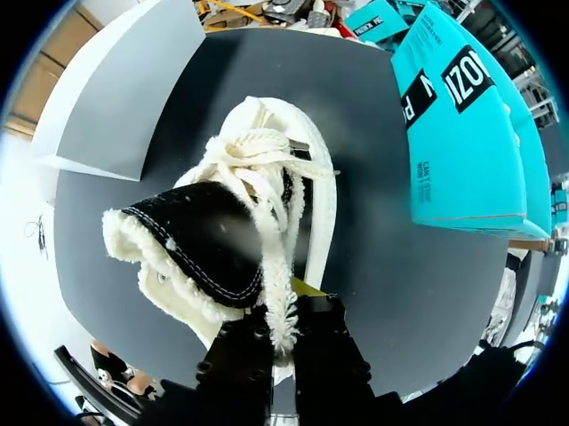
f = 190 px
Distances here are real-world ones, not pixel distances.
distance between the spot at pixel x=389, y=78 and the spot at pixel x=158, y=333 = 0.530m
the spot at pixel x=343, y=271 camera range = 0.194m
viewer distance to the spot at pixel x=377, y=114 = 0.204m
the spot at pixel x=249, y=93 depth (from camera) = 0.204m
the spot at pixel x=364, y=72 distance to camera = 0.208m
